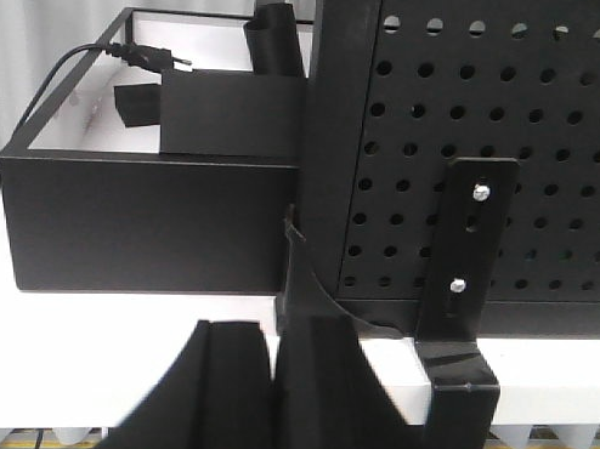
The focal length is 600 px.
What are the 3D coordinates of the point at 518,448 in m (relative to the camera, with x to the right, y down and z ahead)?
(0.455, 0.470, 1.300)

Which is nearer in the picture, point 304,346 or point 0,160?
point 304,346

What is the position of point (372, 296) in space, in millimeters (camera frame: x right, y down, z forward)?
(32, 33, 272)

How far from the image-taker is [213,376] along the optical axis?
0.301 ft

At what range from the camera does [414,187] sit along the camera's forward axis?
0.248 m

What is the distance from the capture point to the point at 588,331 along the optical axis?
0.976ft

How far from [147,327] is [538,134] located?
188 mm

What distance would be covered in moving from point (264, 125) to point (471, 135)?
0.305 ft

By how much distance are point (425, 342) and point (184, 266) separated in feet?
0.392

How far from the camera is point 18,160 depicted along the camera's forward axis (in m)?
0.254

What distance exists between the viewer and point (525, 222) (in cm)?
26.3

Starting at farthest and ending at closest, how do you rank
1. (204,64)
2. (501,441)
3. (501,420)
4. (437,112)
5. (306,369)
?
(501,441), (204,64), (501,420), (437,112), (306,369)

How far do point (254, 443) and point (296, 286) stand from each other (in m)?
0.187

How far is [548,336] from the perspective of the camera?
297mm

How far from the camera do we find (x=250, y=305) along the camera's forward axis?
29.6 centimetres

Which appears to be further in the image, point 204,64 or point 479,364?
point 204,64

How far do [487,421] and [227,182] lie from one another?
0.155m

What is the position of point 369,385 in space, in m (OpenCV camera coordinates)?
(0.010, 0.024, 0.090)

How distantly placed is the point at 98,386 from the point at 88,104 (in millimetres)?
236

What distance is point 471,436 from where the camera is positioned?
27.1 centimetres

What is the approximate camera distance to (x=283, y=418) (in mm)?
83

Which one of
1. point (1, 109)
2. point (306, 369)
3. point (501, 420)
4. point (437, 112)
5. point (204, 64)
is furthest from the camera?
point (1, 109)

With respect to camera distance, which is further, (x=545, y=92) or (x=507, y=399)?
(x=507, y=399)
